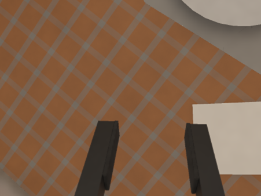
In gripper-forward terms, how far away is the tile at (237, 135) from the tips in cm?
roughly 12.6 centimeters
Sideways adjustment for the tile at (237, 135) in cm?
11.7 centimeters to the right
